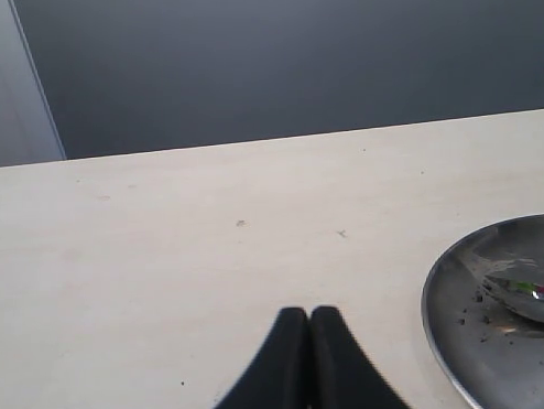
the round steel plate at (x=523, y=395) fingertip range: 10.1 inches.
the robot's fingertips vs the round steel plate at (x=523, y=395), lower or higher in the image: Higher.
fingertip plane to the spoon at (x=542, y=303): 9.3 inches.
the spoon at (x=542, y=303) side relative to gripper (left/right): Right.
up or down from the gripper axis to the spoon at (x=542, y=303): Down.
